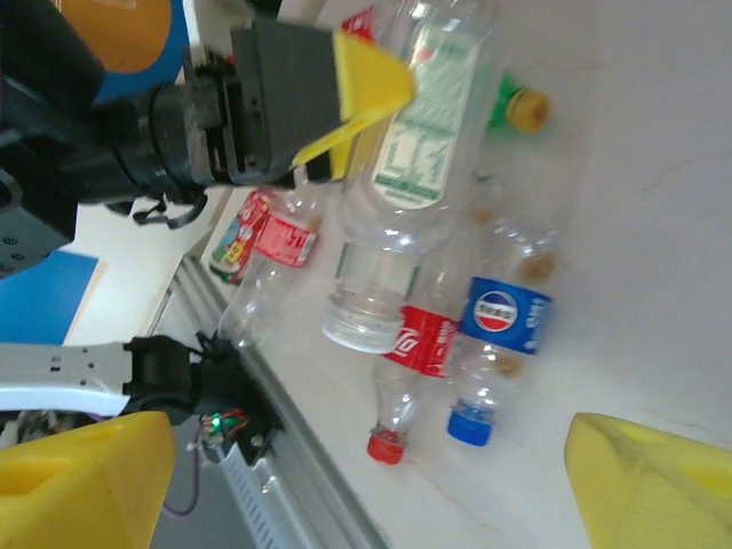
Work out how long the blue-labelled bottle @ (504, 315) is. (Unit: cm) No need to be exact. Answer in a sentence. It comes to about 17 cm.
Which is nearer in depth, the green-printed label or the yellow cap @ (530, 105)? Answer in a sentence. That's the green-printed label.
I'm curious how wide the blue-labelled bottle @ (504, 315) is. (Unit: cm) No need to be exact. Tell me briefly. About 5 cm, judging by the image.
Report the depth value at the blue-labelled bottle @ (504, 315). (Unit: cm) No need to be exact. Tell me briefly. About 29 cm.
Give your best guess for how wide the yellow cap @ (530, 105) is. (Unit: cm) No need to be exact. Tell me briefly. Around 3 cm, I'd say.
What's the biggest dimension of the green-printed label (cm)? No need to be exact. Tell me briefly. Roughly 8 cm.
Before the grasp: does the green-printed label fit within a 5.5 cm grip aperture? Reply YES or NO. YES.
